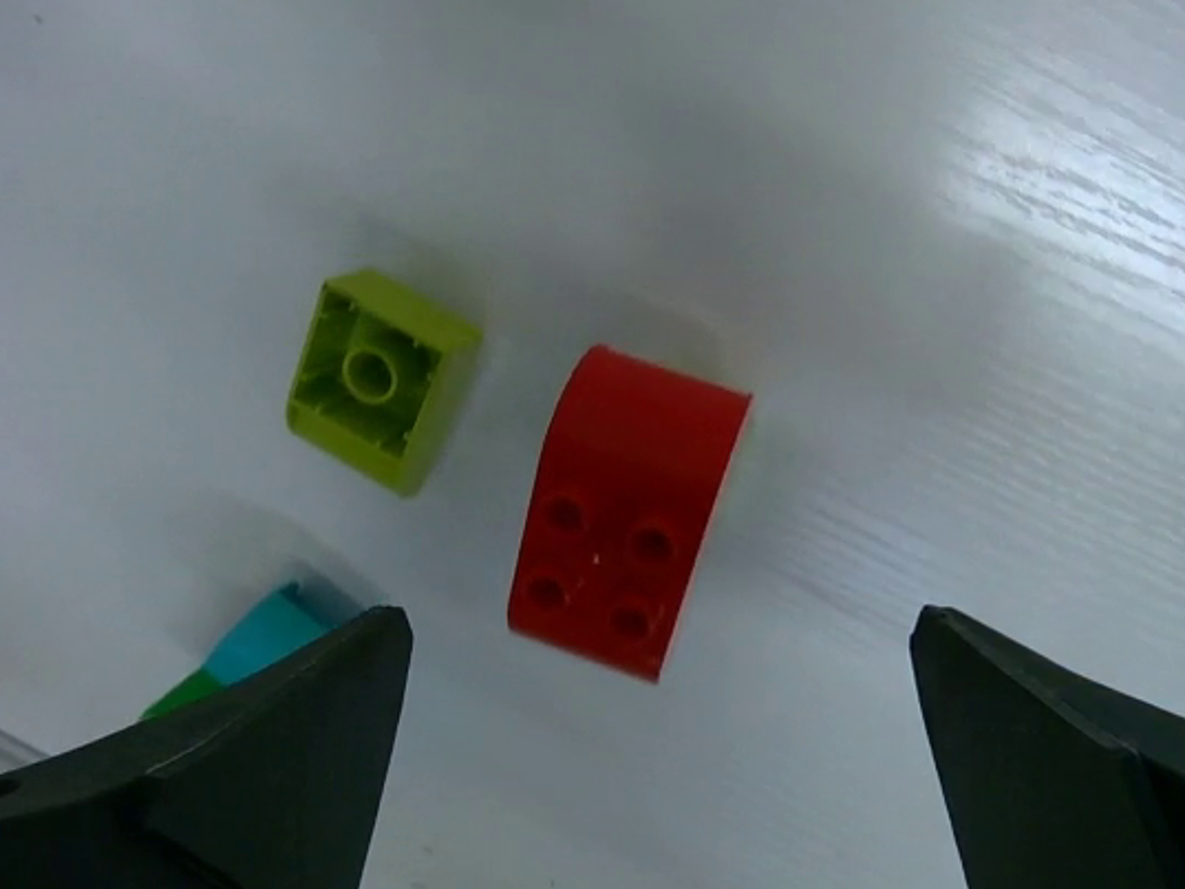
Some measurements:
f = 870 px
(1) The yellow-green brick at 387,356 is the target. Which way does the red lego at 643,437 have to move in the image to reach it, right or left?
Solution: left
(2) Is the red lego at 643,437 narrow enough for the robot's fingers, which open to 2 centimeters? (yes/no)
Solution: no
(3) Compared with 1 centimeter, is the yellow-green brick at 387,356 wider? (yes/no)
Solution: yes
